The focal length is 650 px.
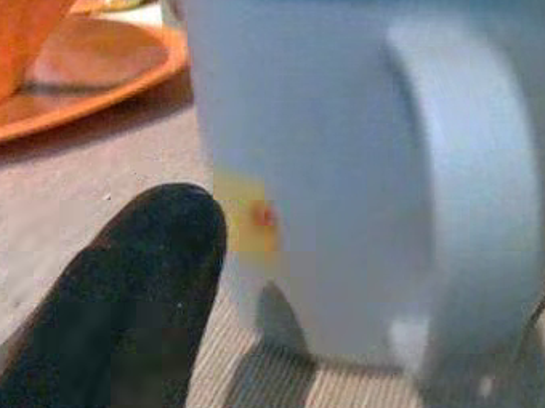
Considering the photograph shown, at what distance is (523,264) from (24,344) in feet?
0.18

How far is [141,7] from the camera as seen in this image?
504 millimetres

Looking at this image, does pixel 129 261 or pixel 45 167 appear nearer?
pixel 129 261

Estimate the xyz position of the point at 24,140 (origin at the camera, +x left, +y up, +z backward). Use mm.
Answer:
(91, 24, -255)

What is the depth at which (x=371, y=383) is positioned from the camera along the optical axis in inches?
4.87

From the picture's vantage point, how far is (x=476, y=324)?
80mm

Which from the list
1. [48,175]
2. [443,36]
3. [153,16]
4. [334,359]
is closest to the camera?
[443,36]

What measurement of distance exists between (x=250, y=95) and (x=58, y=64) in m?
0.24

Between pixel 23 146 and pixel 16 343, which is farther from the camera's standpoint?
pixel 23 146

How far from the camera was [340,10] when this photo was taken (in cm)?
9.3

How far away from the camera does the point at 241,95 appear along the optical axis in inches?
4.22

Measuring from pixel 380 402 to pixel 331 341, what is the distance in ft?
0.05

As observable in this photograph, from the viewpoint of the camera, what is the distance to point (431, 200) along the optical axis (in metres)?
0.08

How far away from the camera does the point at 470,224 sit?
0.07 metres

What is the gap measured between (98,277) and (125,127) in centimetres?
19.1

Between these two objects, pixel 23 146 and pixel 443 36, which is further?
pixel 23 146

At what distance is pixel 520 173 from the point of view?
74 millimetres

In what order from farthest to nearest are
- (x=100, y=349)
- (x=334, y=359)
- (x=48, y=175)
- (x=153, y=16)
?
(x=153, y=16)
(x=48, y=175)
(x=334, y=359)
(x=100, y=349)

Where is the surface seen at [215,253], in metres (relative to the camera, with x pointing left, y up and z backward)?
(0.008, -0.007, -0.099)

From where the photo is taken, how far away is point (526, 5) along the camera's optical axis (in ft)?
0.31

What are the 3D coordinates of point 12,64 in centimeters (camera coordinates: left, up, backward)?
(10.1, 5.5, -26.8)

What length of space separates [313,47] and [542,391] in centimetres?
7.6
